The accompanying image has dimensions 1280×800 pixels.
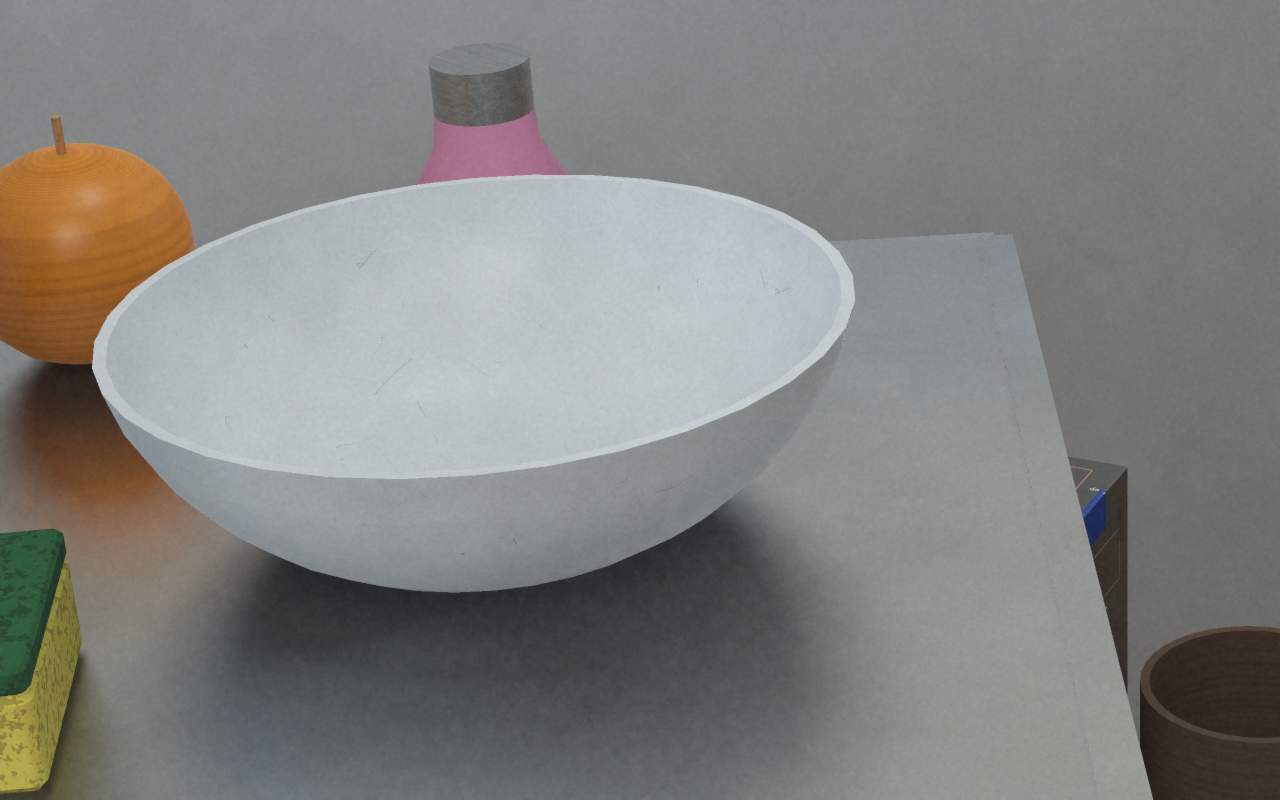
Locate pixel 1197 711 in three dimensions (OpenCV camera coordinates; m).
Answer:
(0.185, 0.104, 0.935)

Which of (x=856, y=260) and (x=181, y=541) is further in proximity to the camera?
(x=856, y=260)

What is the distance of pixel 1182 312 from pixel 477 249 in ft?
2.04

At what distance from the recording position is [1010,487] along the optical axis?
0.65 meters

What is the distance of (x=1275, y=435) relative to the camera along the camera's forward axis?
1281 mm

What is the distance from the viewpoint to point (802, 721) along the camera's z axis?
56.2 centimetres

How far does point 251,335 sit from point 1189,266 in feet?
2.17

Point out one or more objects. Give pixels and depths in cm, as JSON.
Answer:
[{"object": "bowl", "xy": [478, 373], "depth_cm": 70.2}]

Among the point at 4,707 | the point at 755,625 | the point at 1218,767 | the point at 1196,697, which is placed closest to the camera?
the point at 4,707

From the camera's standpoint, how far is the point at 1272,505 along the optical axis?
129.6 cm

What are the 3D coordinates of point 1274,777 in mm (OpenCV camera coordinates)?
(196, 116, 867)

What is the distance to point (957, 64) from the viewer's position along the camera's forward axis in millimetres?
1233

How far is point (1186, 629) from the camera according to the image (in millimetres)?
1331

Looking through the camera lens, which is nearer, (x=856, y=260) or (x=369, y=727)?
(x=369, y=727)

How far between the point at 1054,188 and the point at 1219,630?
1.199 ft

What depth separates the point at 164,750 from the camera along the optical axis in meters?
0.57

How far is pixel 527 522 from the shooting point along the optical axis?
0.57m

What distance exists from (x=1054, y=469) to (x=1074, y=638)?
0.258 feet
